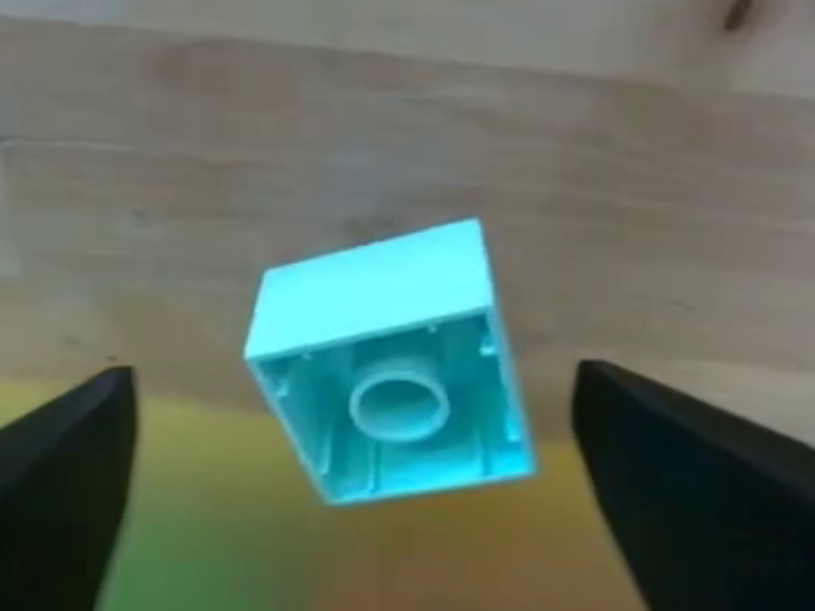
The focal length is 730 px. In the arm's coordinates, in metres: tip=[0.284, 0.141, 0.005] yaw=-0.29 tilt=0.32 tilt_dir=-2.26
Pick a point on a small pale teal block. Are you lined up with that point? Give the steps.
Small pale teal block: pixel (388, 386)
Where the gripper would land: (375, 408)
Offset right in the picture ~ 0.001 m
Offset up in the picture ~ 0.010 m
Picture right, in the arm's axes = (cos(yaw), sin(yaw)) = (cos(-0.29), sin(-0.29)) = (0.958, -0.286)
Picture up, in the arm's axes = (-sin(yaw), cos(yaw)) = (0.286, 0.958)
Move = offset right * picture right + offset up * picture up = 0.001 * (0.958, -0.286) + 0.010 * (0.286, 0.958) = (0.004, 0.009) m
New position = tip + move = (0.284, 0.141) + (0.004, 0.009) = (0.288, 0.150) m
Distance to move = sqrt(0.004**2 + 0.009**2) = 0.010 m
Lined up (within 0.02 m)? 0.010 < 0.02, so yes
